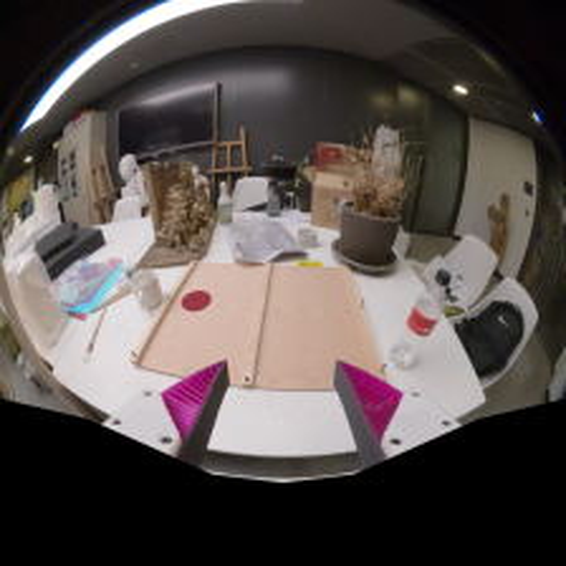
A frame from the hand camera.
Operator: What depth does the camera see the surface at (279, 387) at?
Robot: 39.4 centimetres
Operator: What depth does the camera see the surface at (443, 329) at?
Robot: 51.3 centimetres
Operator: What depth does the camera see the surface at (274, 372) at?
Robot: 42.3 centimetres
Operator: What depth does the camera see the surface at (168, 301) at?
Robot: 55.6 centimetres
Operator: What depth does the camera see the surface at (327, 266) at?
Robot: 77.2 centimetres
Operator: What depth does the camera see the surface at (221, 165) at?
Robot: 234.3 centimetres
